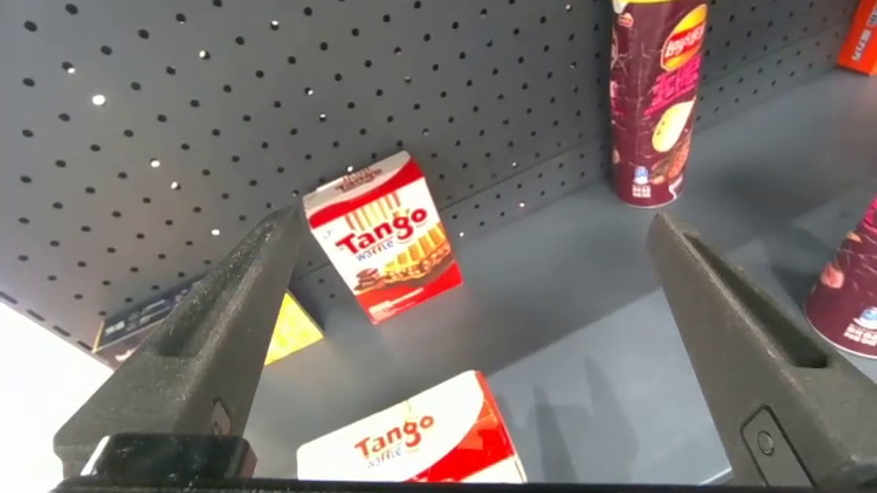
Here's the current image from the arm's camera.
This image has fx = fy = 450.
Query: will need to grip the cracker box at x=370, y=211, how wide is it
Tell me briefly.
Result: The width across the cracker box at x=370, y=211 works out to 3.7 inches.
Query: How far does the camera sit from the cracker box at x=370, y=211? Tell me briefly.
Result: The cracker box at x=370, y=211 is at a depth of 13.7 inches.
